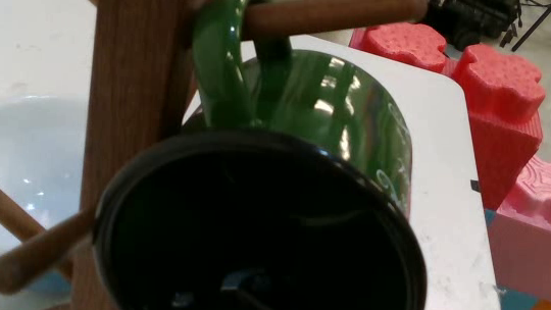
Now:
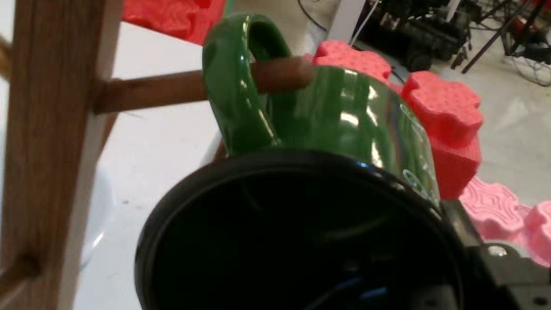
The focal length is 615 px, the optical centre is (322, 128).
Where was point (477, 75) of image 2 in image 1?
[527, 53]
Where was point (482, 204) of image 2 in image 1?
[541, 183]
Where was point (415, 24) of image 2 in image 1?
[463, 1]
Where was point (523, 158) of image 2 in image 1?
out of view
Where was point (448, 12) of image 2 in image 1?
out of view
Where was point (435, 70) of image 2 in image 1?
[483, 49]
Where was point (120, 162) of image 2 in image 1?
hidden
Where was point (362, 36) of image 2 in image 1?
hidden
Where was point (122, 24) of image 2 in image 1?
out of view
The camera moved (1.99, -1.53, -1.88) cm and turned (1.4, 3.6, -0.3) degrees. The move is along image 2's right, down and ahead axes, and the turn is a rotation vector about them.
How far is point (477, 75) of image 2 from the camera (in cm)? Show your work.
In image 1: (527, 53)
Lens distortion: small
With the camera's turn undone = (527, 53) rotated by (-1.4, -3.6, 0.3) degrees = (485, 70)
Parallax in x = 485 - 477 = 8 px, too small to triangulate
Depth ≈ 235.4 cm
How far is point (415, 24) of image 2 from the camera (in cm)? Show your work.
In image 1: (463, 1)
Lens distortion: small
With the camera's turn undone = (463, 1) rotated by (-1.4, -3.6, 0.3) degrees = (423, 19)
Parallax in x = 423 - 415 = 8 px, too small to triangulate
Depth ≈ 212.1 cm
